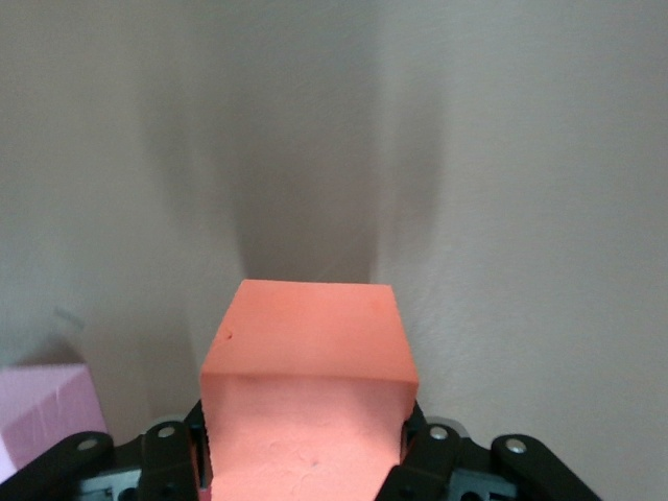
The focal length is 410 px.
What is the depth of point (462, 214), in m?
0.198
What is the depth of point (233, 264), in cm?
22.1
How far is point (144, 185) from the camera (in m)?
0.214
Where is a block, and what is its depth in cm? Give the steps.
Pixel: (309, 375)
Endpoints: (201, 390), (415, 390)
Apparent size = 415 - 201 = 214 px
Actual size: about 5.9 cm
Depth = focal length * actual size / apparent size = 410 * 5.9 / 214 = 11.3 cm
